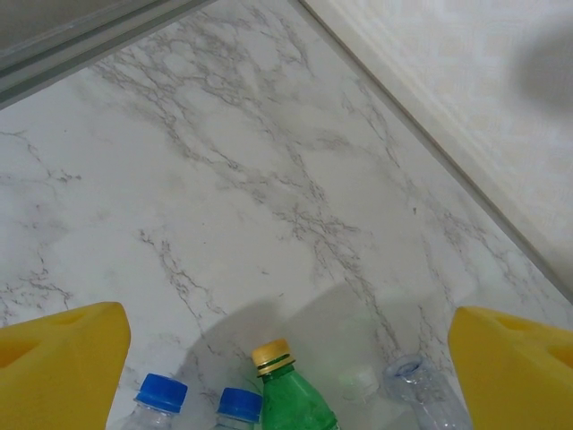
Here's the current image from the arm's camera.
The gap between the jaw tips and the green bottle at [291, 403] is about 7.3 inches.
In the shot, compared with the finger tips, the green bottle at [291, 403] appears lower.
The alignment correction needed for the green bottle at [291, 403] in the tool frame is 0.1 inches to the right and 6.6 inches down.
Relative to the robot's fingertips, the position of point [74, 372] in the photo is lower.
